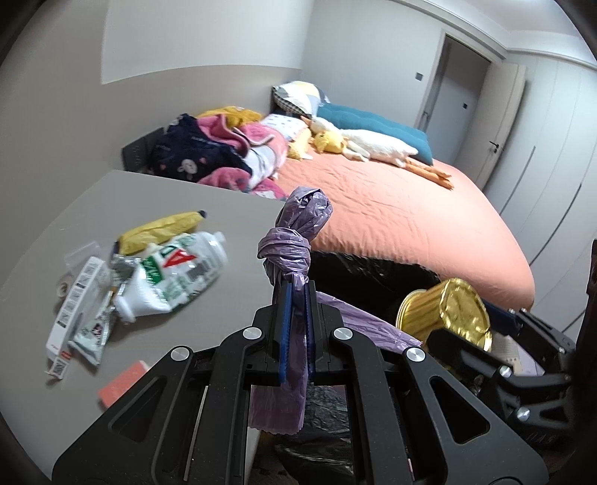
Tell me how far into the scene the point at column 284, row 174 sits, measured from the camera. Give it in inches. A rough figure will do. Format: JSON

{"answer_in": 42}

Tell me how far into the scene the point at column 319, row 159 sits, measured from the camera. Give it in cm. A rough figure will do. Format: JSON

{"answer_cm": 127}

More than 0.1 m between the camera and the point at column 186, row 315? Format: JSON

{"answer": true}

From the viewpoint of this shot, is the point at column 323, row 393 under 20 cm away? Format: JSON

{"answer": false}

